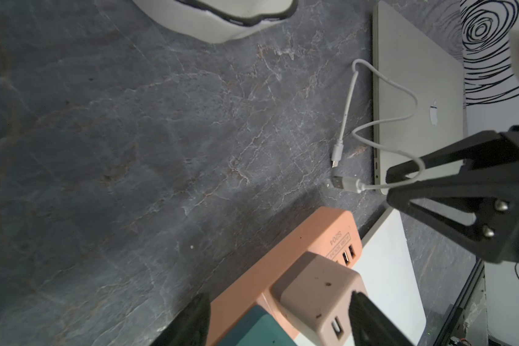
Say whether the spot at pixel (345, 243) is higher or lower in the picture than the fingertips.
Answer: higher
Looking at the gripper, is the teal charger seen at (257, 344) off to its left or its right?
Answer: left
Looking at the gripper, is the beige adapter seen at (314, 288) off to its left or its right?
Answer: right
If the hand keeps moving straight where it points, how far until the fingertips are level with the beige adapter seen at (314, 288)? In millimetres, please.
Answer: ~22 mm
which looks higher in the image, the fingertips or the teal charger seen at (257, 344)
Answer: the fingertips
